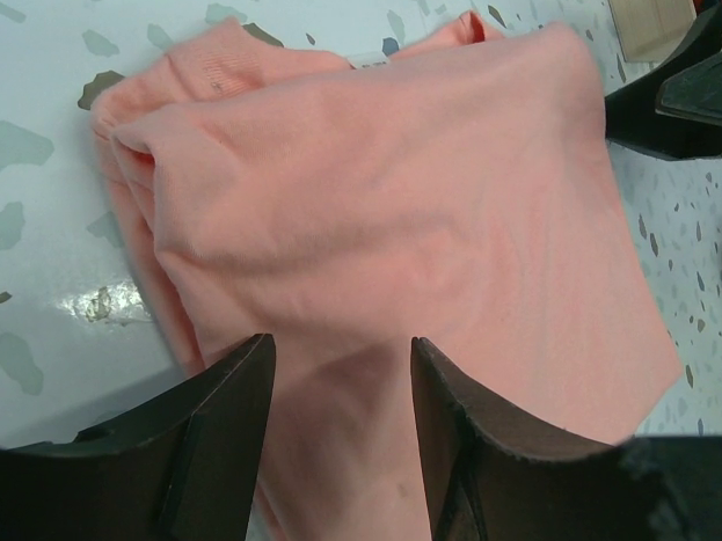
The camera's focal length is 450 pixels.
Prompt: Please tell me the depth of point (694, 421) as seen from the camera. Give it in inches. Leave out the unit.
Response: 14.8

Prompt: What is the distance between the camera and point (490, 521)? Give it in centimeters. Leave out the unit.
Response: 6.0

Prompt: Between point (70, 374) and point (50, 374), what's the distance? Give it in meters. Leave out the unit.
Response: 0.005

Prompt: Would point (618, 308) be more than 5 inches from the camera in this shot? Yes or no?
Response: Yes

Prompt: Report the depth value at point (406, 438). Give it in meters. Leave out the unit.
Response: 0.163

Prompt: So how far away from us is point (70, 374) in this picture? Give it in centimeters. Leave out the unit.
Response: 12.6

